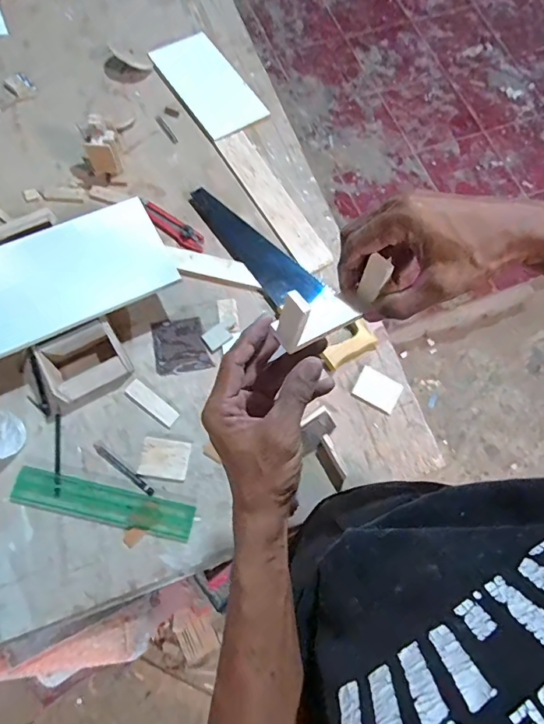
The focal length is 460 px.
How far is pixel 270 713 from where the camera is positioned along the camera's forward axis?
1.020ft

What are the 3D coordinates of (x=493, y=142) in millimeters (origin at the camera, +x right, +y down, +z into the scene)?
(837, -828, 1732)

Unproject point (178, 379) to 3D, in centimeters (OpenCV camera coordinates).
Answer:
(-14.8, 2.8, 72.5)

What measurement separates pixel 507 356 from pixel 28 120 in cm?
148.1

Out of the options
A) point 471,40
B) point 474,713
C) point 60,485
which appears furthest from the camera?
point 471,40

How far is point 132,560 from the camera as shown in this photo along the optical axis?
639mm

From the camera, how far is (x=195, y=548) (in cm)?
64.9

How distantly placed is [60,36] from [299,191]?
61.1 cm

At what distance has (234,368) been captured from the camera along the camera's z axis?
0.34 metres

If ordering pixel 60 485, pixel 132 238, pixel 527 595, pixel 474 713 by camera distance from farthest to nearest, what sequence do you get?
pixel 132 238 → pixel 60 485 → pixel 527 595 → pixel 474 713

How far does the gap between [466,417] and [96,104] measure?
132.0cm

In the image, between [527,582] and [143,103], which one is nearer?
[527,582]

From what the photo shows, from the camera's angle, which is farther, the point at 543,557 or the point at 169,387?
the point at 169,387

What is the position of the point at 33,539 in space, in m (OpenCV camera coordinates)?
(-0.329, 0.245, 0.635)

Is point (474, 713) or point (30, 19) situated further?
point (30, 19)

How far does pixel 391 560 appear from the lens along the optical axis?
34.1 centimetres

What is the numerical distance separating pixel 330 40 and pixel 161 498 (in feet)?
6.42

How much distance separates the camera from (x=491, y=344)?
5.027 feet

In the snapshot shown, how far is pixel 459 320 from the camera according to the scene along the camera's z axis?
151.6 centimetres

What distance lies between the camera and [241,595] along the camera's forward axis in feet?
1.07

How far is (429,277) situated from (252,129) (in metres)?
0.73

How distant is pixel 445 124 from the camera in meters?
1.76

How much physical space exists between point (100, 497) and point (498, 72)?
7.218 feet
